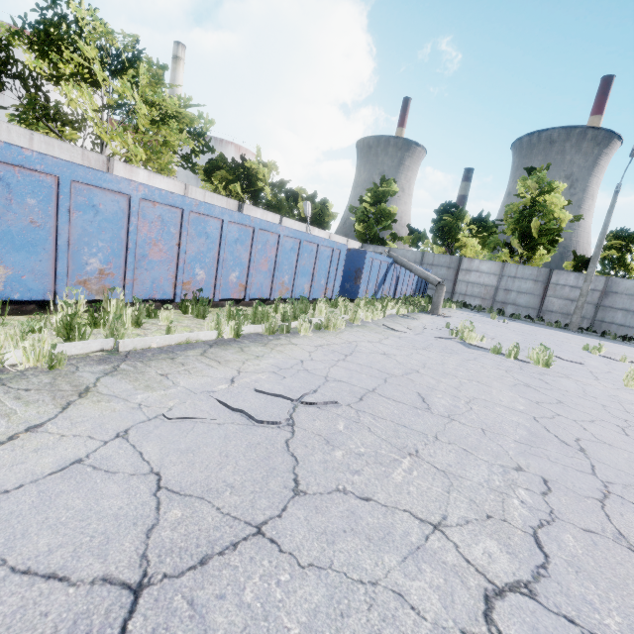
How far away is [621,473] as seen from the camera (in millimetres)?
3199

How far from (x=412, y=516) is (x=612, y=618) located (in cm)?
105

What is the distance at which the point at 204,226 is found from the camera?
670cm

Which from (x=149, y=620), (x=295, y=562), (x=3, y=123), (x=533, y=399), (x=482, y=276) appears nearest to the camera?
(x=149, y=620)

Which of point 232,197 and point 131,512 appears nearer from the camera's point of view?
point 131,512

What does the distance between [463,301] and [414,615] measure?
25.6m

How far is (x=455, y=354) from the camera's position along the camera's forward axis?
7.32 m

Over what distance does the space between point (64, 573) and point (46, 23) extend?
19133 millimetres

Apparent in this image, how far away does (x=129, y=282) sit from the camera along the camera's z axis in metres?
5.65

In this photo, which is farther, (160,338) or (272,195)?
(272,195)

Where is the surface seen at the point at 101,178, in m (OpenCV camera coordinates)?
(-3.35, -2.15, 4.93)

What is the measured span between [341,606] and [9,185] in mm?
5792

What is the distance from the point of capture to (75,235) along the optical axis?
4.87m

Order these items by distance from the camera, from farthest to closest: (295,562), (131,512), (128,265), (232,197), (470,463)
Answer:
(232,197) → (128,265) → (470,463) → (131,512) → (295,562)

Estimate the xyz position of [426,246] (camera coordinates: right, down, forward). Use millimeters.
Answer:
(10446, -6759, 30250)

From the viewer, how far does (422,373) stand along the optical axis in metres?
5.34

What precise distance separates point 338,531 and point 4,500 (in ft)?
6.05

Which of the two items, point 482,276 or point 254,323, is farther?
point 482,276

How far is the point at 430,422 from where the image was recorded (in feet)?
11.7

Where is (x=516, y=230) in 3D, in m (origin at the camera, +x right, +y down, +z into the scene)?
(15.60, -6.78, 24.78)

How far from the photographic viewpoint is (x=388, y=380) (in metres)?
4.70

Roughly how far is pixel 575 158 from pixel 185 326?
10610cm

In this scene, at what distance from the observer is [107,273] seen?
5.37 meters
